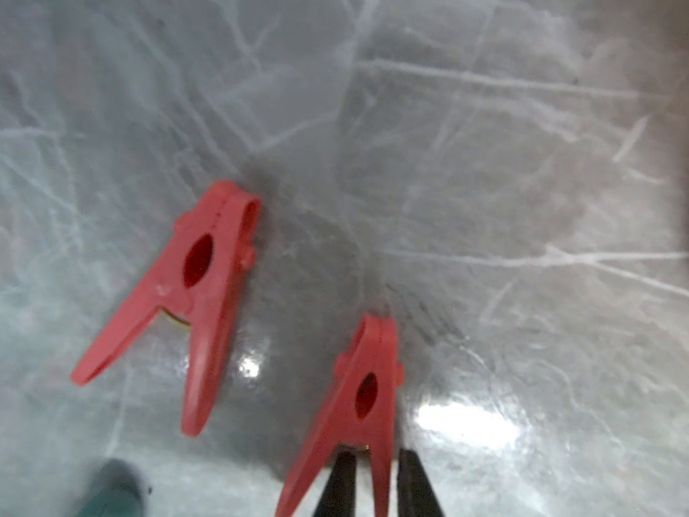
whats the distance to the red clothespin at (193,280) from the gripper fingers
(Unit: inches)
2.6 inches
